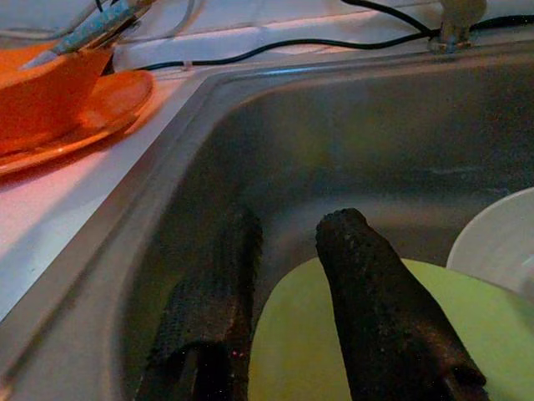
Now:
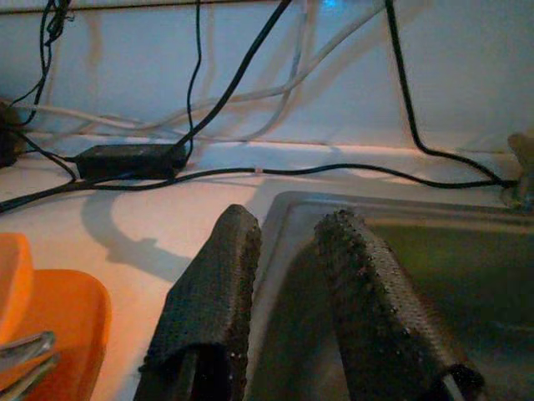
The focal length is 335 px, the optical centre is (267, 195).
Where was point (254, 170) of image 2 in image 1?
[182, 63]
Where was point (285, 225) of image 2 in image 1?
[214, 99]
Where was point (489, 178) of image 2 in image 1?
[417, 30]
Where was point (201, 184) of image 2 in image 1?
hidden
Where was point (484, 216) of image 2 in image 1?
[410, 64]
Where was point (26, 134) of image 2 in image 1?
out of view
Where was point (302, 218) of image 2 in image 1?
[231, 92]
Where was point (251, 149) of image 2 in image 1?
[178, 44]
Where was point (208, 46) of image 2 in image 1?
out of view
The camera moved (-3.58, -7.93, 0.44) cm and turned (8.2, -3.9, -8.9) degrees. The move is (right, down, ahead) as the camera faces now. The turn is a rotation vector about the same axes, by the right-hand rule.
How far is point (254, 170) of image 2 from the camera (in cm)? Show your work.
Same point in image 1: (182, 63)
Lens distortion: small
Corrected for the turn = (182, 63) rotated by (-8.2, 3.9, 8.9) degrees = (226, 108)
Disparity in y = 108 - 170 = -62 px
Pixels from centre = 108 - 195 = -87 px
Depth = (focal length * move down - pixels from centre * move ahead) / disparity = (335 * (-7.93) - (-87) * 0.44) / (-62) = (-2656.55 - (-38.28)) / (-62) = -2618.27 / (-62) = 42.2 cm
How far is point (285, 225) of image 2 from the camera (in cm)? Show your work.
Same point in image 1: (214, 99)
Lens distortion: small
Corrected for the turn = (214, 99) rotated by (-8.2, 3.9, 8.9) degrees = (250, 145)
Disparity in y = 145 - 225 = -80 px
Pixels from centre = 145 - 195 = -50 px
Depth = (focal length * move down - pixels from centre * move ahead) / disparity = (335 * (-7.93) - (-50) * 0.44) / (-80) = (-2656.55 - (-22)) / (-80) = -2634.55 / (-80) = 32.9 cm
